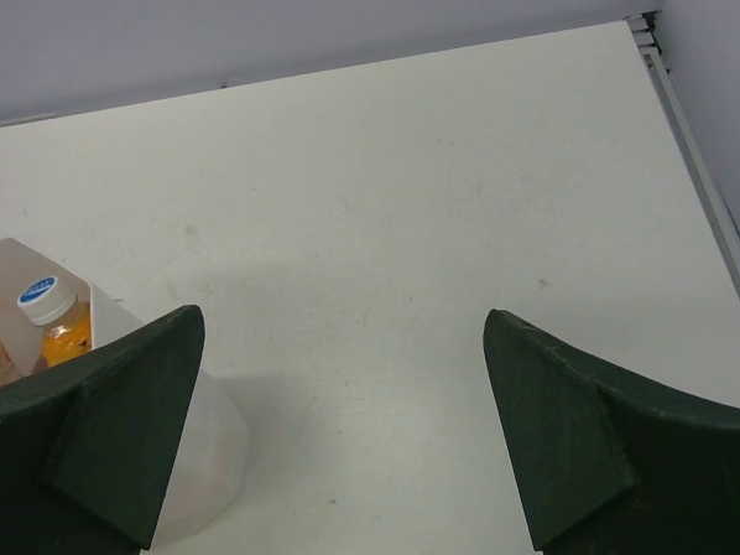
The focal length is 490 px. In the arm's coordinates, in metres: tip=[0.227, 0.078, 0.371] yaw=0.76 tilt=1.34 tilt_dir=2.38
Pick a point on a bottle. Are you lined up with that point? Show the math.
Bottle: at (48, 301)
Where the gripper would land if it went straight down: (428, 444)
Offset right in the picture ≈ -0.226 m
Offset up in the picture ≈ 0.066 m
Picture right, in the arm's axes = (cos(yaw), sin(yaw)) = (cos(0.76), sin(0.76)) = (0.725, 0.689)
Picture up, in the arm's axes = (-sin(yaw), cos(yaw)) = (-0.689, 0.725)
Move = offset right × picture right + offset up × picture up = -0.226 × (0.725, 0.689) + 0.066 × (-0.689, 0.725) = (-0.209, -0.108) m
New position = tip + move = (0.227, 0.078) + (-0.209, -0.108) = (0.018, -0.030) m
Distance to move = √((-0.209)² + (-0.108)²) = 0.235 m
Lined up (within 0.02 m)? 0.235 ≥ 0.02, so no
